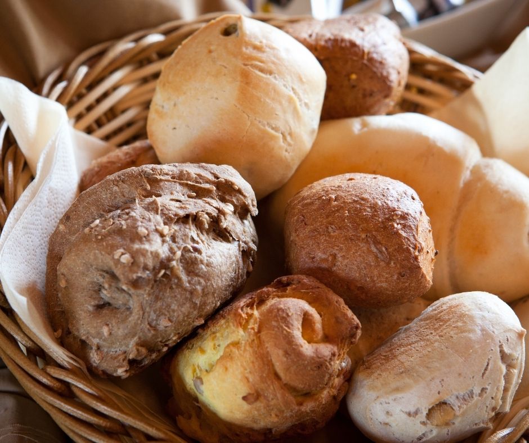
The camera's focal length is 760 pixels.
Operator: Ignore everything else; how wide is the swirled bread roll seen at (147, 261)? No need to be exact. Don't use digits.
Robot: six centimetres
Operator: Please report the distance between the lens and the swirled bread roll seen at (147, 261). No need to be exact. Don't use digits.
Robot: twenty-six centimetres
